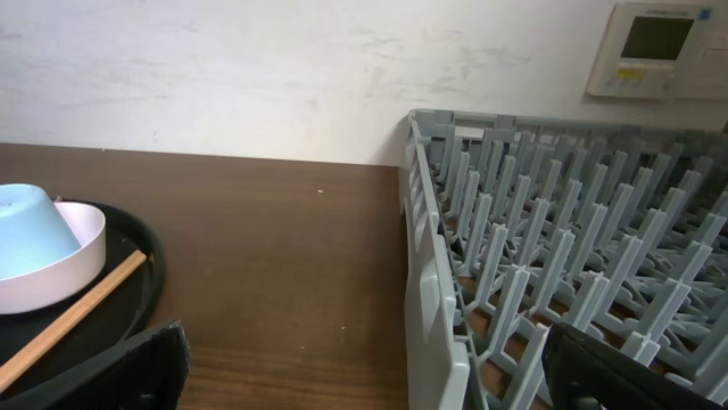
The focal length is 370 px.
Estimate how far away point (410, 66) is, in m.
0.55
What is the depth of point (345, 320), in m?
0.33
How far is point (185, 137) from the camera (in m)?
0.61
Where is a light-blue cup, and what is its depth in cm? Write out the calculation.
Position in the image: (39, 240)
Endpoints: (40, 188), (40, 268)
Apparent size = 268 - 188 = 80 px
Real size ≈ 6.7 cm
Distance from the camera = focal length × real size / apparent size = 370 × 6.7 / 80 = 31.0 cm
